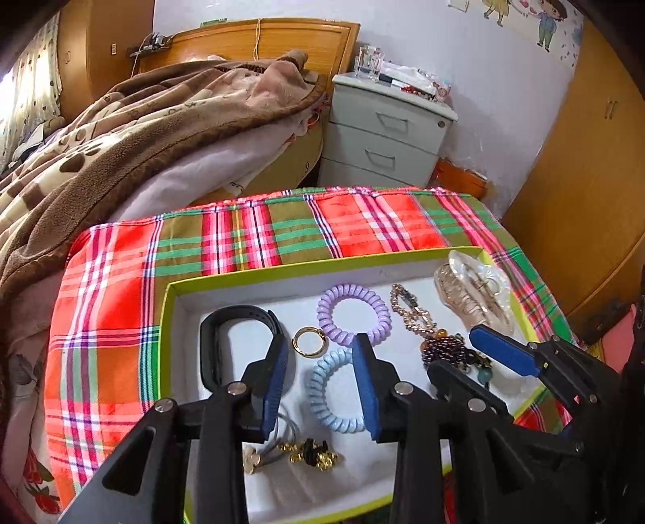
Q: depth of the point at <337, 349>
In cm, please.
A: 15.9 centimetres
Q: Depth of the point at <205, 327> from the viewer in cm?
A: 14.2 centimetres
Q: Figure out whether the point at <474, 190> or the point at <181, 304> is nearer the camera.
A: the point at <181, 304>
